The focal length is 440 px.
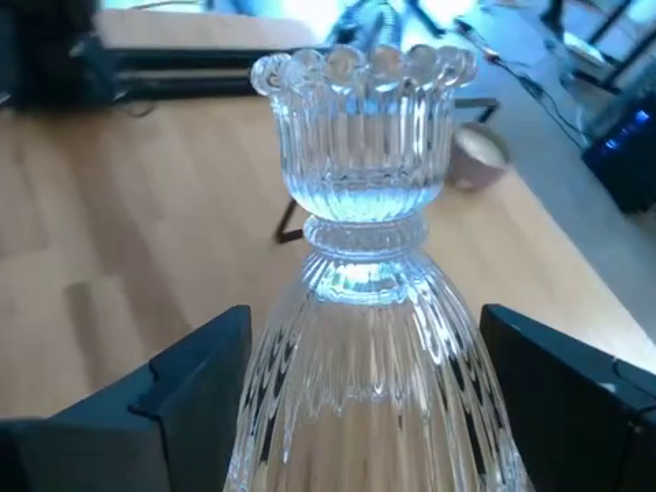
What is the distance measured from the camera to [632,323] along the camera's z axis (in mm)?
374

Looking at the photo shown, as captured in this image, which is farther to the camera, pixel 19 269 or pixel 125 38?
pixel 125 38

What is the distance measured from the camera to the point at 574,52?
128.74 inches

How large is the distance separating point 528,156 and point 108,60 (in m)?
2.404

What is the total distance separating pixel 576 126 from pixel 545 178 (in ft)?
2.384

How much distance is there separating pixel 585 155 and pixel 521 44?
114.3cm

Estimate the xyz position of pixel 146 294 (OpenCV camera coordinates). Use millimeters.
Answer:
(-161, 43, 395)

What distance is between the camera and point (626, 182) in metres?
2.481

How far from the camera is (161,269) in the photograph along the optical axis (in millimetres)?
414

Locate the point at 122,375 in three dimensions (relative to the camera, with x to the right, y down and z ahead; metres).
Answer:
(-0.163, 0.102, 0.352)

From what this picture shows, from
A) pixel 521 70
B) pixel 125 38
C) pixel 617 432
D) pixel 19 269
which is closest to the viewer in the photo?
pixel 617 432

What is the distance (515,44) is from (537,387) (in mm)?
3740

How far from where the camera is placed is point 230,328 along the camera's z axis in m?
0.091

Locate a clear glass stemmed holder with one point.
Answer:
(364, 205)

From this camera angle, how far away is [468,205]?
38.5 centimetres

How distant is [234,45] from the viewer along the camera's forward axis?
635 millimetres

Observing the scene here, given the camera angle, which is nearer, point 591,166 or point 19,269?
point 19,269

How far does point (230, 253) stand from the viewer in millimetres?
449
